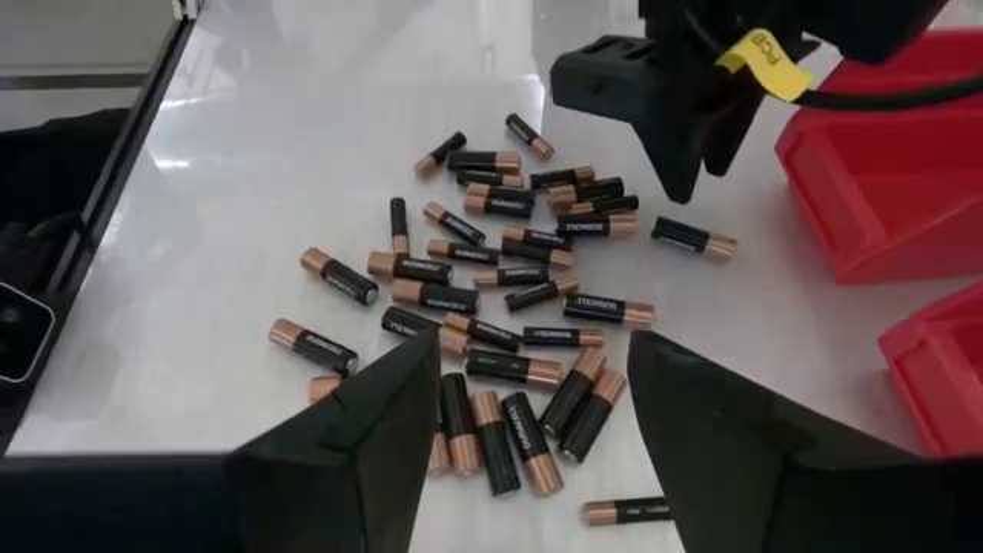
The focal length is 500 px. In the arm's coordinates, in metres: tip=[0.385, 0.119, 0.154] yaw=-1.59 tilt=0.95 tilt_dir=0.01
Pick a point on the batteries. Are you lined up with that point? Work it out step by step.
Batteries: at (492, 334)
Where the gripper would land if lowered straight down: (524, 491)
Gap right in the image ≈ -0.014 m
Gap up in the image ≈ 0.077 m
Image right, in the arm's axes = (cos(yaw), sin(yaw)) = (cos(-1.59), sin(-1.59)) = (-0.019, -1.000)
Image up, in the arm's axes = (-sin(yaw), cos(yaw)) = (1.000, -0.019)
Move = gap right × image right + gap up × image up = -0.014 × (-0.019, -1.000) + 0.077 × (1.000, -0.019) = (0.077, 0.013) m
Target = tip + move = (0.385, 0.119) + (0.077, 0.013) = (0.462, 0.132) m
Distance to move = √(0.077² + 0.013²) = 0.078 m
Lined up (within 0.02 m)? 0.078 ≥ 0.02, so no
